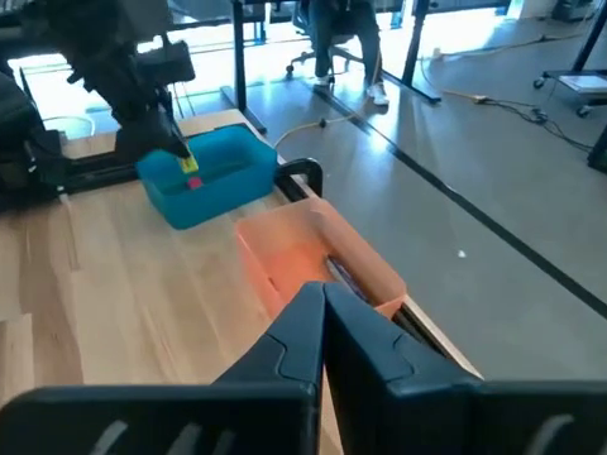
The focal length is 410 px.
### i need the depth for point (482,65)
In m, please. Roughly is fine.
It's roughly 3.79 m from the lens.

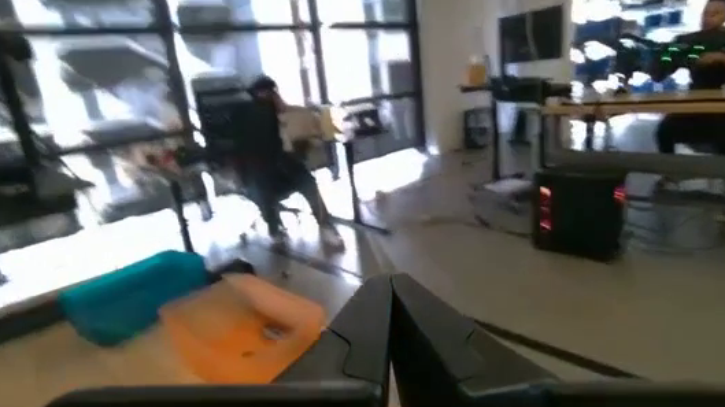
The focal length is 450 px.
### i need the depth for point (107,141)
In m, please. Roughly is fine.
It's roughly 3.53 m from the lens.

